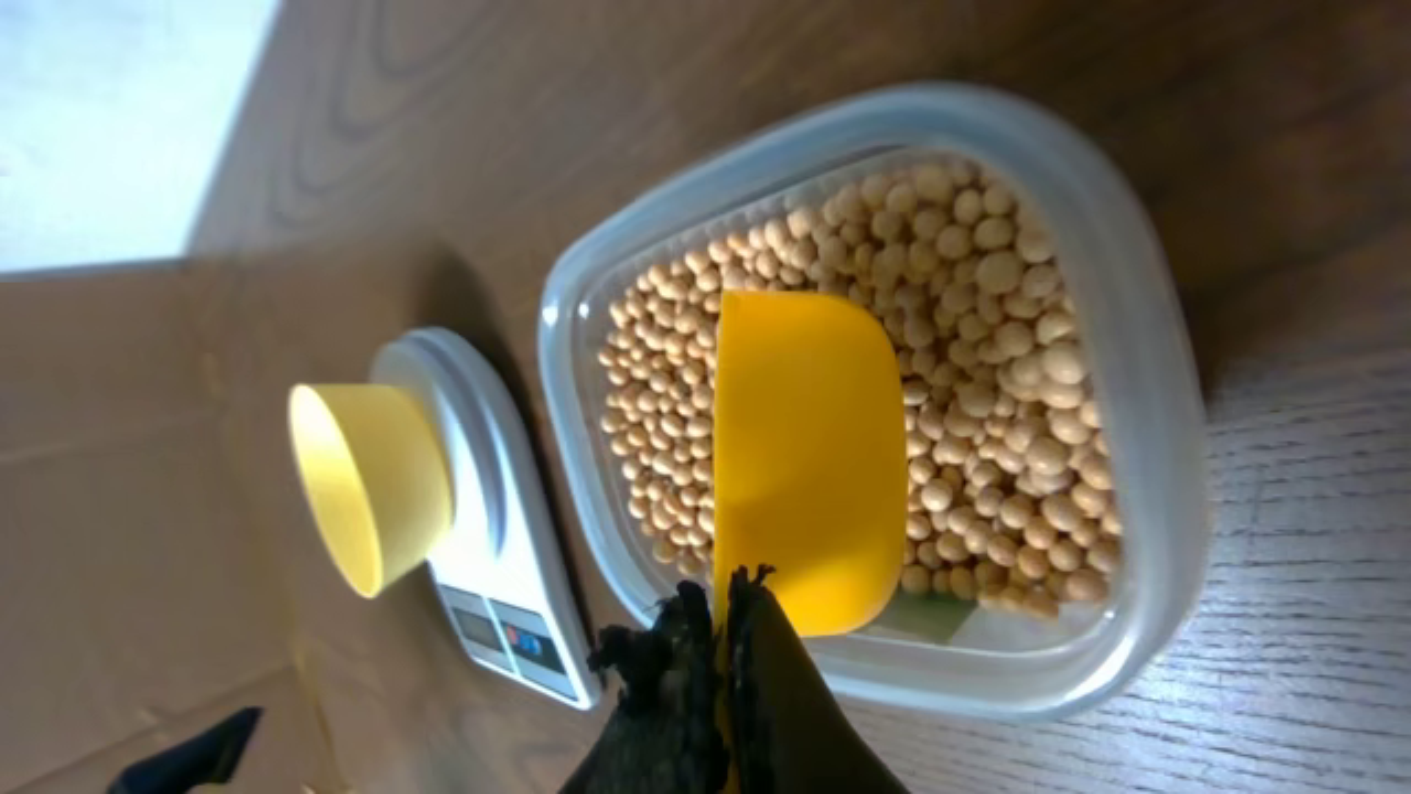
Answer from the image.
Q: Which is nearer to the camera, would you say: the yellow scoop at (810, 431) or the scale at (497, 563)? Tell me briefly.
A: Looks like the yellow scoop.
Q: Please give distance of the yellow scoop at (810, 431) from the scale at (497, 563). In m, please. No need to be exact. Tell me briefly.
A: About 0.32 metres apart.
